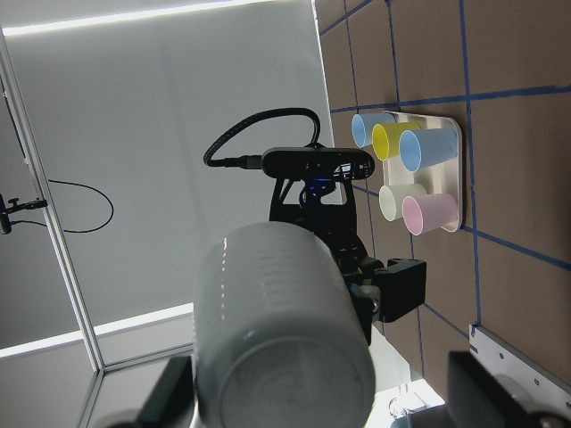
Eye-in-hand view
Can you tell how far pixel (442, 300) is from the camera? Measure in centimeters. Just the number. 91.0
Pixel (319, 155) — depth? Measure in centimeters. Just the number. 31.2
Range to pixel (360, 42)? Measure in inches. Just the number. 41.0
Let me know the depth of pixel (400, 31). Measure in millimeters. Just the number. 854
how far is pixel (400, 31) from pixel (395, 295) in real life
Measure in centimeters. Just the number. 77.6
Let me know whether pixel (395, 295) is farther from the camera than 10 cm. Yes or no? Yes
